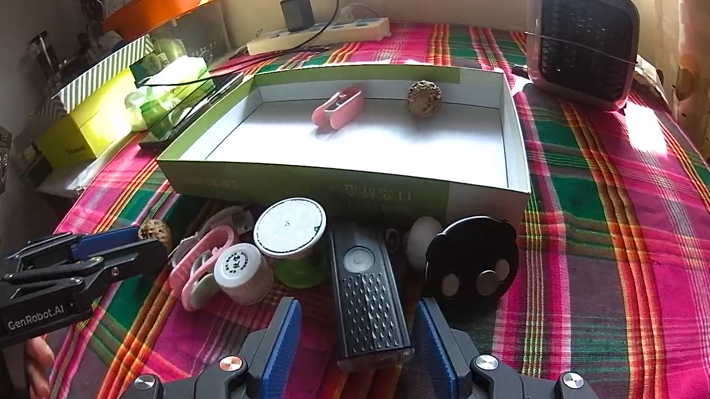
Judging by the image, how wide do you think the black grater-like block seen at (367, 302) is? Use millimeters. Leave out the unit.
24
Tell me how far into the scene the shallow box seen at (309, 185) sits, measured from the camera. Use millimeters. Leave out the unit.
156
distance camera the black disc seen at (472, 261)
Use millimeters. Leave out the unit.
118
